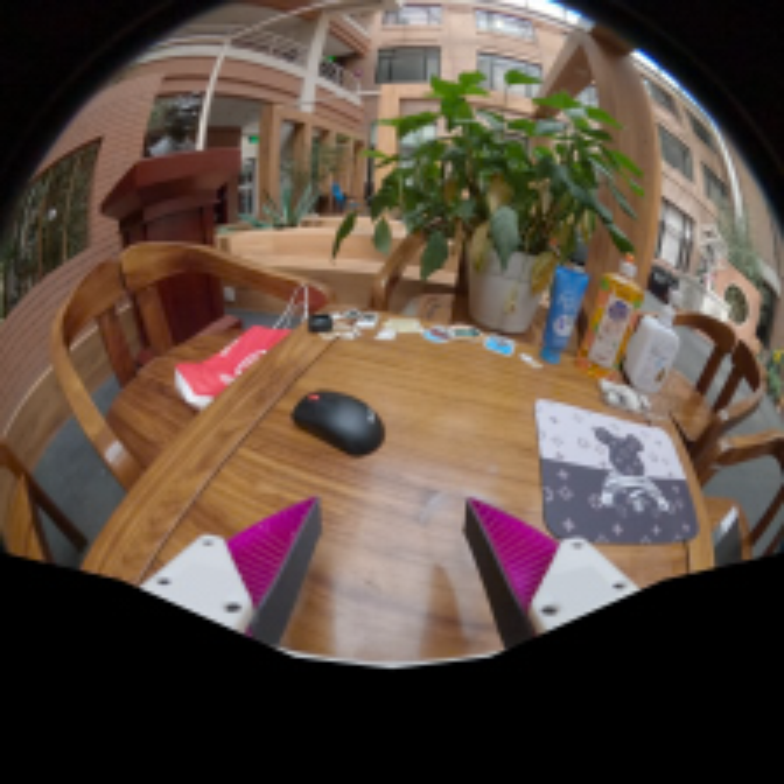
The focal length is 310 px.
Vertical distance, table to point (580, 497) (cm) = 0.0
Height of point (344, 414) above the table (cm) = 2.7
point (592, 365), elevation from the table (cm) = 1.7
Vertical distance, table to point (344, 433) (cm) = 1.9
